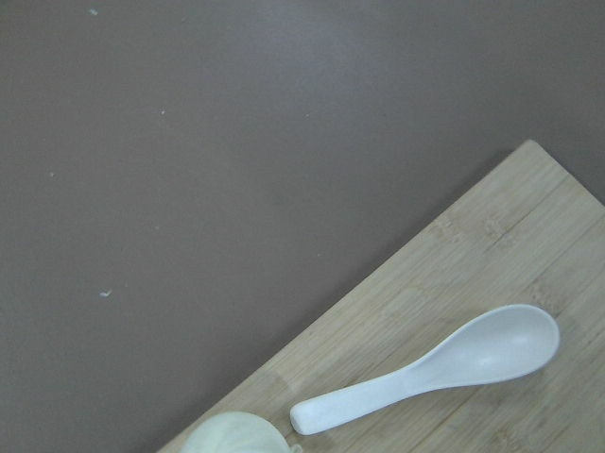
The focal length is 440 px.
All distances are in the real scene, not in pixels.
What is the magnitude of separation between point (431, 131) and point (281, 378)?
19.0 cm

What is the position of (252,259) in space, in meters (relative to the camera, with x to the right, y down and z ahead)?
(-0.032, 0.019, 0.282)

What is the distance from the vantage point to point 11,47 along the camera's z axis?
12.88 inches

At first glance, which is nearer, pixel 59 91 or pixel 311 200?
pixel 311 200

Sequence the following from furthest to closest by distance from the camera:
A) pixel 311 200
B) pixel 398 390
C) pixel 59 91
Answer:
pixel 59 91, pixel 311 200, pixel 398 390

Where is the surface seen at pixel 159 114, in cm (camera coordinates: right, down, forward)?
(-10.1, -8.1, 31.0)

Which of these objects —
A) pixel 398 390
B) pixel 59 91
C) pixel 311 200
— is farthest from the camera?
pixel 59 91

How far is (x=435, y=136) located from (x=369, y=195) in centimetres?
6.4

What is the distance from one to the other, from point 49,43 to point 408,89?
10.54 inches

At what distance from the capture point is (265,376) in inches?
9.82

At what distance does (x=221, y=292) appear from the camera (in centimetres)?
27.7

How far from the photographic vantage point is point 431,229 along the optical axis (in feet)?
0.889

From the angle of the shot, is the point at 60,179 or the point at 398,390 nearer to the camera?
the point at 398,390

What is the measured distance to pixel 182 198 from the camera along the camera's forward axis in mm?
294

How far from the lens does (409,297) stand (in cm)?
26.0

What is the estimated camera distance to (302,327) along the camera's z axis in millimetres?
270

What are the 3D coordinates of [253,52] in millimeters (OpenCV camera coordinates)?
(-36, -130, 322)

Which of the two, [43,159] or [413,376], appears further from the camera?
[43,159]

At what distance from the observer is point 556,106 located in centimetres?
30.6

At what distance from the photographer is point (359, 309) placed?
0.259m

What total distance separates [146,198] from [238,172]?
0.210 feet

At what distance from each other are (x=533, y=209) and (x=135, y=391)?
26.7 centimetres

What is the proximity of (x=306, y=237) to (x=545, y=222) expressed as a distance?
14.8 cm
